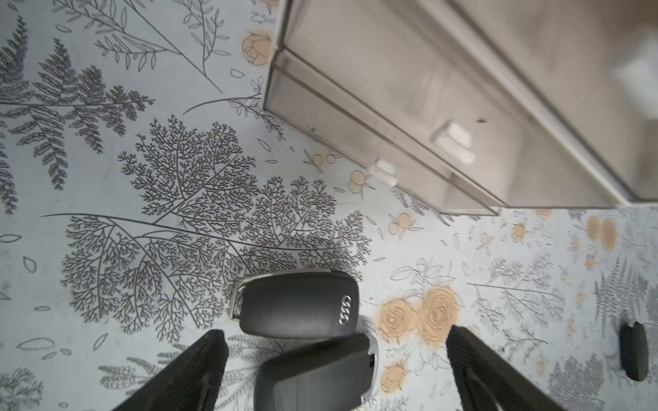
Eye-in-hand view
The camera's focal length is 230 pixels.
Prompt: tcp to the Audi fob at (295, 304) along the approach axis, how far
[cm]
Response: 2.5 cm

Prompt: In which direction and by how much should the end effector translate sideways to align with the Audi fob at (295, 304) in cm?
Response: 1.9 cm to the left

